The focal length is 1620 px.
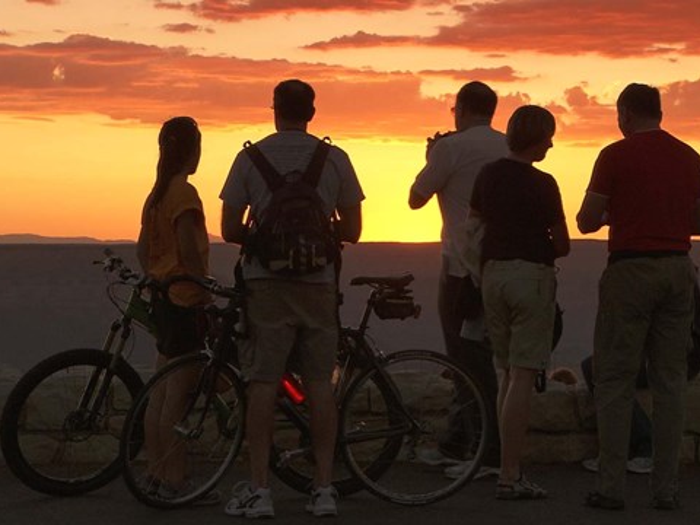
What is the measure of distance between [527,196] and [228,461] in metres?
1.82

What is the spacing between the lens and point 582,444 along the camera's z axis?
8.87 metres

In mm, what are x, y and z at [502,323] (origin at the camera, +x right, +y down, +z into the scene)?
(706, 280, 7477)

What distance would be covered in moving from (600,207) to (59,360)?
8.56 ft

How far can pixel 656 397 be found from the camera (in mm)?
7373

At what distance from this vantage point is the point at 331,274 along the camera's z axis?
6.95m

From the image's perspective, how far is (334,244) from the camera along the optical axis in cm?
691

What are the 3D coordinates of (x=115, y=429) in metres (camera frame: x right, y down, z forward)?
(-1.21, 0.86, 8.37)

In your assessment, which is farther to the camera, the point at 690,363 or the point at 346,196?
the point at 690,363

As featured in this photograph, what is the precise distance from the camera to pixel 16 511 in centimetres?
741

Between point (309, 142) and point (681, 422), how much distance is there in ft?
7.02

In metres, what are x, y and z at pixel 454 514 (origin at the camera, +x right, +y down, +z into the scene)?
(0.47, 1.13, 7.27)

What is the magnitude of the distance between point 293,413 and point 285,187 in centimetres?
113

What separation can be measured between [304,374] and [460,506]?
3.38 ft

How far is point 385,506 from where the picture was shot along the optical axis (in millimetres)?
7498

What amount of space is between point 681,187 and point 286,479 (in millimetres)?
2264

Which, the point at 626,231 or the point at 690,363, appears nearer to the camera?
the point at 626,231

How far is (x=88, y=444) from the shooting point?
7.77 metres

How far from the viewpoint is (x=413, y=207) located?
316 inches

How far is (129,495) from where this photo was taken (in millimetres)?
7736
